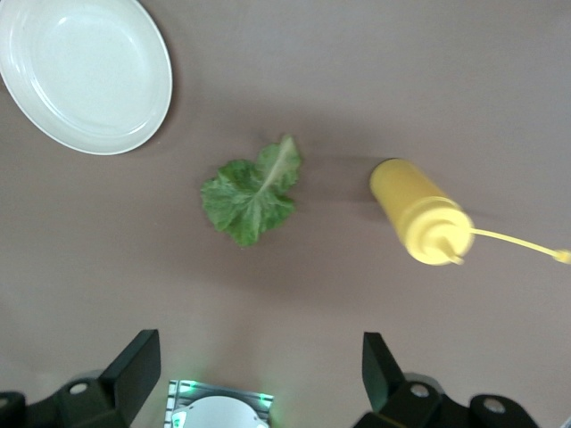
Since the yellow squeeze bottle won't move, the cream-white plate at column 86, row 70 must go to the right in the image to meet it.
Since the yellow squeeze bottle won't move, the green lettuce leaf must go to the right in the image to meet it.
the depth move for the green lettuce leaf to reach the yellow squeeze bottle, relative to the camera, is closer
The vertical direction in the picture that takes the green lettuce leaf to the cream-white plate at column 86, row 70 is up.
In this shot, the vertical image direction of the yellow squeeze bottle with respect to the cream-white plate at column 86, row 70 is down.
